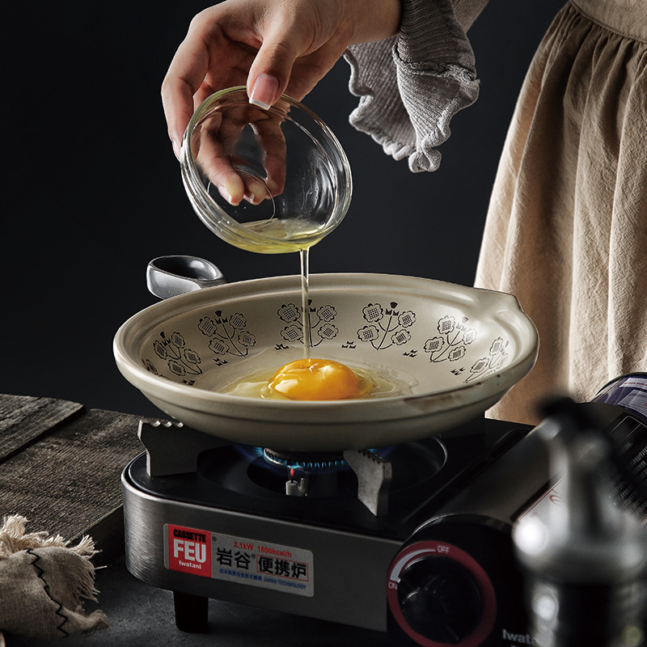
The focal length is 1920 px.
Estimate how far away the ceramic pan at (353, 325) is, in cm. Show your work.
Opposite edges: (113, 357), (537, 357)
Real size ≈ 24.9 cm
Apparent size = 537 − 113 = 424 px
Depth = focal length × real size / apparent size = 1920 × 24.9 / 424 = 112.8 cm
